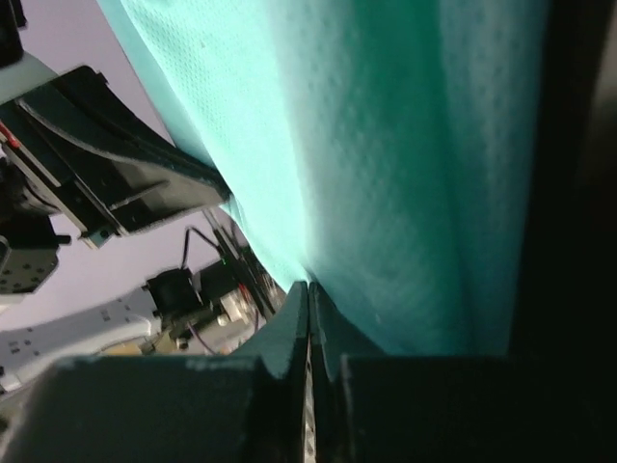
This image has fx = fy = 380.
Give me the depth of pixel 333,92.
around 8.4 centimetres
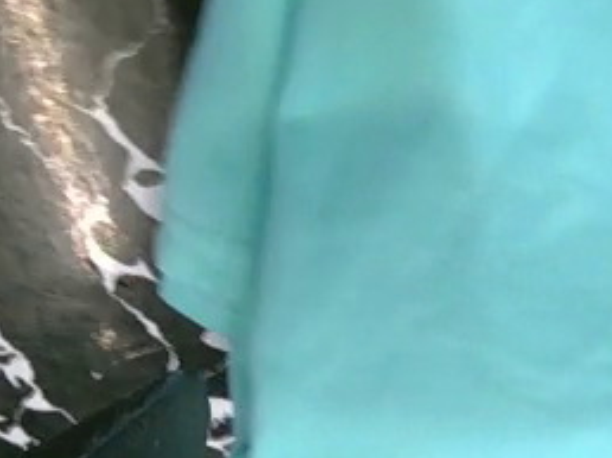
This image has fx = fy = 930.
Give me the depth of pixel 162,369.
around 25.5 centimetres
